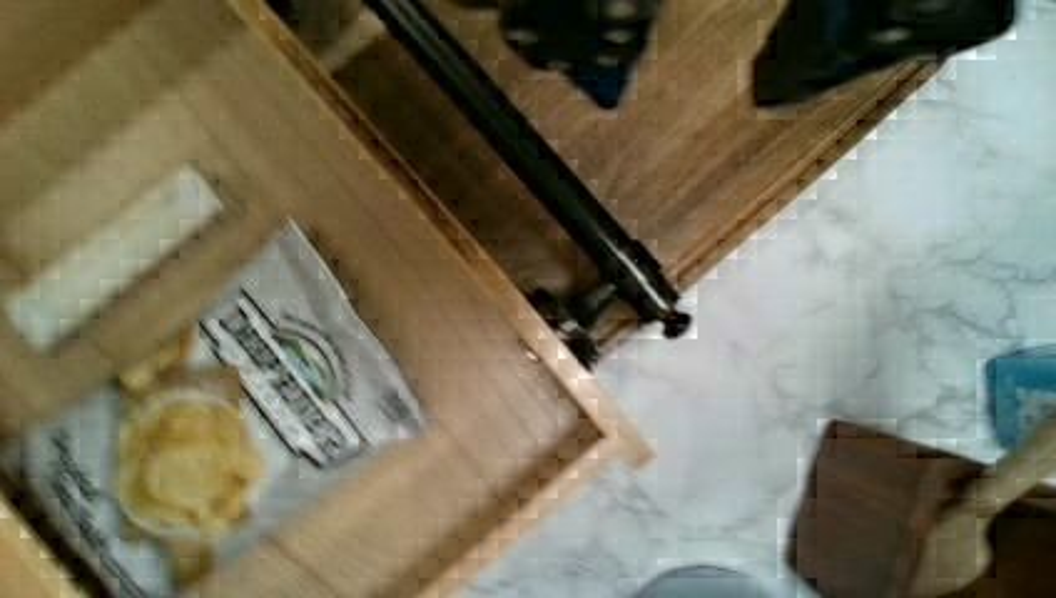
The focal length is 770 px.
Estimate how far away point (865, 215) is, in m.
0.447
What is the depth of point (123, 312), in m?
0.406
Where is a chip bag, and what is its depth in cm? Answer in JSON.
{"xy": [235, 412], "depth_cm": 37.4}
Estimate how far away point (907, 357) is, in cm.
44.5
